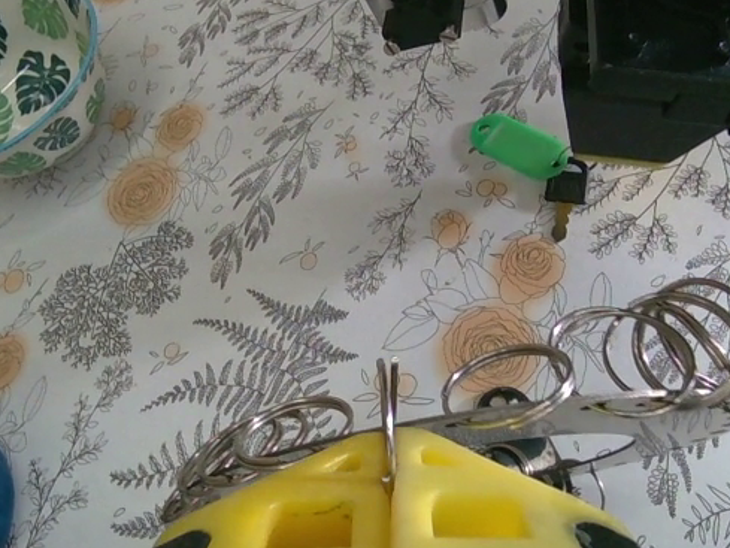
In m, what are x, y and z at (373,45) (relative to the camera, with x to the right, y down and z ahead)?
(0.005, -0.123, 0.308)

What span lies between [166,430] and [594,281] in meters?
0.190

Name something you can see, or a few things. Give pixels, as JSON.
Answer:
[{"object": "keyring", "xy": [630, 411]}]

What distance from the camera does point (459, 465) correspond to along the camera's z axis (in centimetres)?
7.9

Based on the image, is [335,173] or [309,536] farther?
[335,173]

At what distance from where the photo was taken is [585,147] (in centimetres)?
20.3

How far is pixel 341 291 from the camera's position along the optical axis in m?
0.259

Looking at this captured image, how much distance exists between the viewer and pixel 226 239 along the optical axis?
28.2 cm

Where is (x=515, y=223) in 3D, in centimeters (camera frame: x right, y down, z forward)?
(6.6, -2.2, 25.3)

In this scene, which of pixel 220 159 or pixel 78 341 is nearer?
pixel 78 341

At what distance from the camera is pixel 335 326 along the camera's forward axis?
9.96 inches

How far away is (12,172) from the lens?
288mm

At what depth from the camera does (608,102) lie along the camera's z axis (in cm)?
17.6

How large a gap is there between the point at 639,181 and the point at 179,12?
0.281 metres

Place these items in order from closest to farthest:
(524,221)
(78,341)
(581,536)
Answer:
(581,536) < (524,221) < (78,341)

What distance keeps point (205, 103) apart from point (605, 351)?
0.782ft

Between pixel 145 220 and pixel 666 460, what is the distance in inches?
10.02

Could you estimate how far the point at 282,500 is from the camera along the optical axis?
7.3 cm
